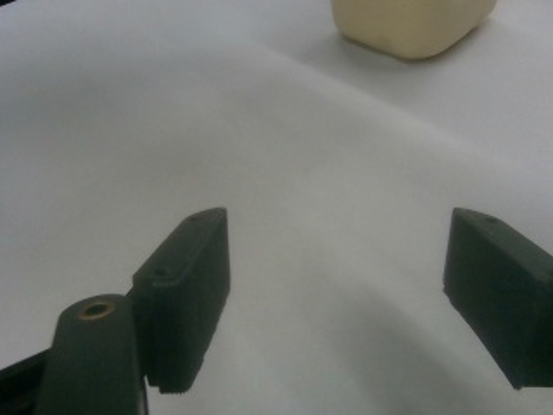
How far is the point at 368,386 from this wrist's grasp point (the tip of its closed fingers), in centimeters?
5.4

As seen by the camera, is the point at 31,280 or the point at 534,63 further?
the point at 534,63

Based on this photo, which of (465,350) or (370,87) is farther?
(370,87)

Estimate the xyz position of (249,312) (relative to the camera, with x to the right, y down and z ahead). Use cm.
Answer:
(-1.0, 4.0, 14.5)

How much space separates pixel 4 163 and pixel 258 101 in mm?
158

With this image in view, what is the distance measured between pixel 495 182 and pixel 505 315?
105 millimetres

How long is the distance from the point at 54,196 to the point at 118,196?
1.53 inches

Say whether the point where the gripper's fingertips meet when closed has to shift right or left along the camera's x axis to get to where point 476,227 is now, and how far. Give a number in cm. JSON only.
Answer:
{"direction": "right", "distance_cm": 2.7}

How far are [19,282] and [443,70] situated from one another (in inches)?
9.60

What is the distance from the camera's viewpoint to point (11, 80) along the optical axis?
306 mm

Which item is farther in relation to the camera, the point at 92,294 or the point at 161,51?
the point at 161,51

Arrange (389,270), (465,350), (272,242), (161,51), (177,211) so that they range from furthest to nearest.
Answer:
(161,51), (177,211), (272,242), (389,270), (465,350)

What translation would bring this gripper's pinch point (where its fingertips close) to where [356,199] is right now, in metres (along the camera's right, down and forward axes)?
(0.019, -0.010, 0.056)

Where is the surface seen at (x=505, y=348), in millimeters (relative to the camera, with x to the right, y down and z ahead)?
(46, 29, 72)

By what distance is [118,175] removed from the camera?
0.692ft

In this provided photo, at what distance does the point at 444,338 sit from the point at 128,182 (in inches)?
6.64

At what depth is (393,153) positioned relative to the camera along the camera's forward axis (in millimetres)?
180

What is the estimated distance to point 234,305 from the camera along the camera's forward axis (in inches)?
5.83

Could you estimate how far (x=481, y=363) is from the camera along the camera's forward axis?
0.380ft

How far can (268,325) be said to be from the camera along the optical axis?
14.0 cm

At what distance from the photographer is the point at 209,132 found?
219 mm

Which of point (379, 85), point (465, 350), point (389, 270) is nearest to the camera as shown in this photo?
point (465, 350)

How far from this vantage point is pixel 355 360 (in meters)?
0.126

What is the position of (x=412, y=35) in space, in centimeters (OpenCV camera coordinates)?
(7.6, -9.6, 20.3)

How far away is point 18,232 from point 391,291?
0.184 metres

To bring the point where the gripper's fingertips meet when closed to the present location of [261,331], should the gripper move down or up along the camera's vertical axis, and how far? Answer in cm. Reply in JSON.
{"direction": "down", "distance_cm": 3.9}

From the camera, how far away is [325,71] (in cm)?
23.3
